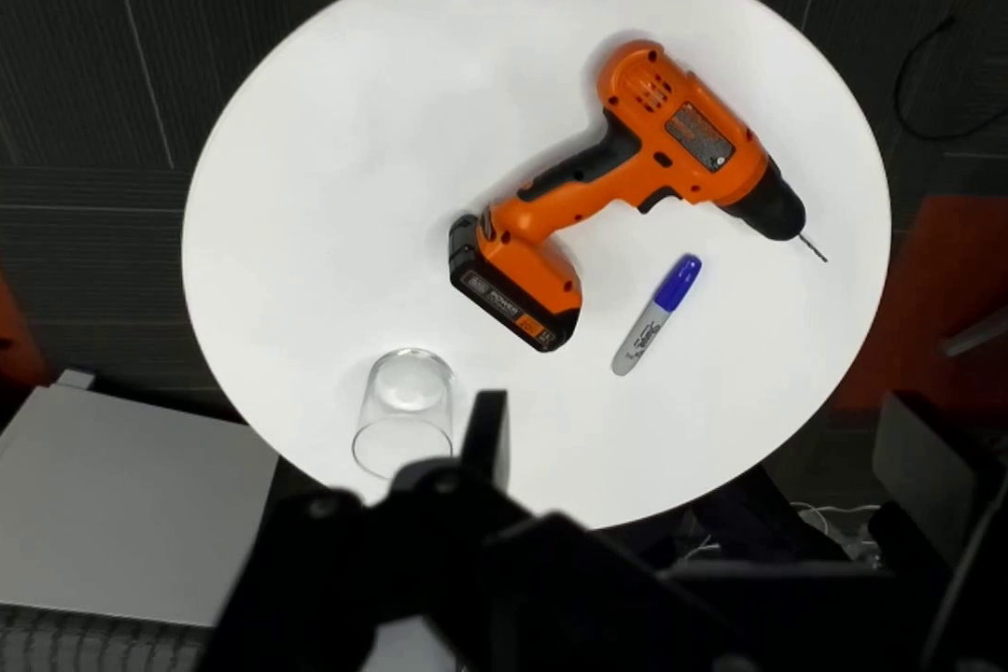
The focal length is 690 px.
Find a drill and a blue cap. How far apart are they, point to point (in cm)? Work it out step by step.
Drill: at (679, 150), depth ≈ 46.4 cm
Blue cap: at (675, 286), depth ≈ 56.9 cm
Offset in the image plane ≈ 8.5 cm
Depth offset = 56.9 - 46.4 = 10.5 cm
Distance = √(offset in the image plane² + depth offset²) = √(8.5² + 10.5²) = 13.5 cm
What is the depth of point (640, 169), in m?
0.47
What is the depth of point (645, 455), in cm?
72.0
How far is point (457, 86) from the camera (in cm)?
47.4
